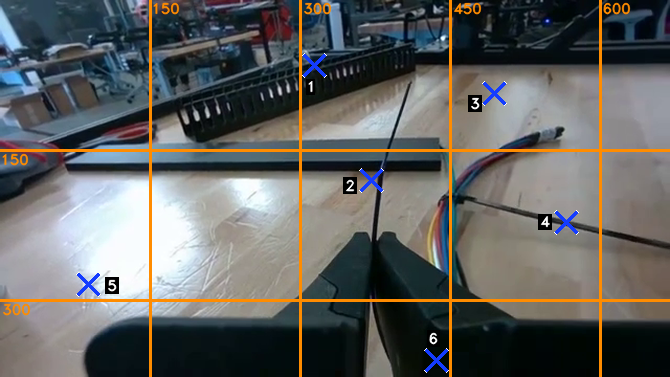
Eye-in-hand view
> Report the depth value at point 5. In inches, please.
About 8.1 inches
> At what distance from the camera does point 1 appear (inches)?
About 20.8 inches
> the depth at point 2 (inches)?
About 10.9 inches
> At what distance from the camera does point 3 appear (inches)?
About 17.2 inches
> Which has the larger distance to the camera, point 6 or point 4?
Point 4
